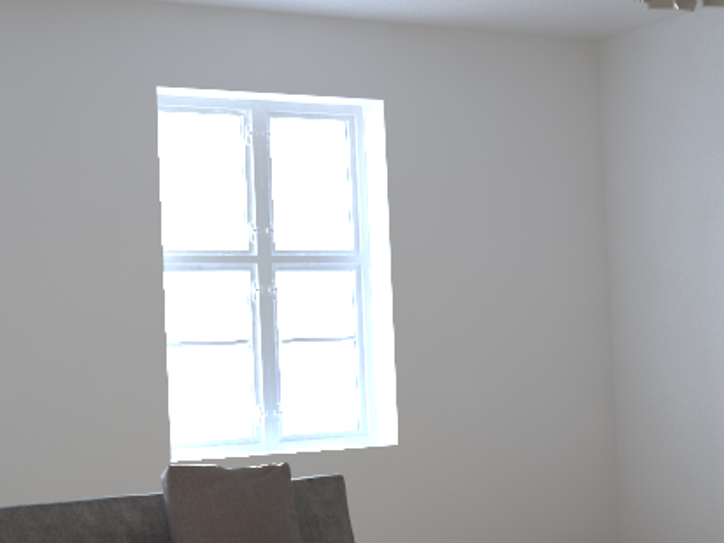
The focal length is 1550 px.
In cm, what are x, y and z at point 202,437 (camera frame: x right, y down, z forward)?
(-76, 79, 740)

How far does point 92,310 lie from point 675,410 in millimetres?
3023

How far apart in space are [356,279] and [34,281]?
1.76 meters

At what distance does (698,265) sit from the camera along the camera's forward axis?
776 centimetres

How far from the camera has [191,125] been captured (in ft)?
24.6

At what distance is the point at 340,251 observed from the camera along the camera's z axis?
782 centimetres

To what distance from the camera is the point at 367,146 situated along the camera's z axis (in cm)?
789

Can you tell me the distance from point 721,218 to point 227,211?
2.42 m

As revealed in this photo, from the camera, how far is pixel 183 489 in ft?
14.8

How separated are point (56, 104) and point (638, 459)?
353 centimetres

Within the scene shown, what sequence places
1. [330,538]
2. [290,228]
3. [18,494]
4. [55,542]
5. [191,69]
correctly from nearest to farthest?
[55,542] → [330,538] → [18,494] → [191,69] → [290,228]

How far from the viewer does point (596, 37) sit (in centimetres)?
834

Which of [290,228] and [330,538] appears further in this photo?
[290,228]

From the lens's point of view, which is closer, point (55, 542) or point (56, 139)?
point (55, 542)

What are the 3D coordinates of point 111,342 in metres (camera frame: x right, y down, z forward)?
(-1.12, 0.32, 6.95)

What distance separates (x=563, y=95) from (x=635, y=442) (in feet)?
6.18

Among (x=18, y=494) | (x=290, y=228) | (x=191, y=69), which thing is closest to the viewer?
(x=18, y=494)

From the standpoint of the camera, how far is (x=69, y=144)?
6924mm

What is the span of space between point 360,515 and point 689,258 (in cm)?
210

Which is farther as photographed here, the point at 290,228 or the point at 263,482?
the point at 290,228

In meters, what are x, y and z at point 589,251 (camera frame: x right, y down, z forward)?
(1.22, -0.11, 8.32)

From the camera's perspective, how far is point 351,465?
7.50m

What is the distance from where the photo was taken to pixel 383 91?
7.75m
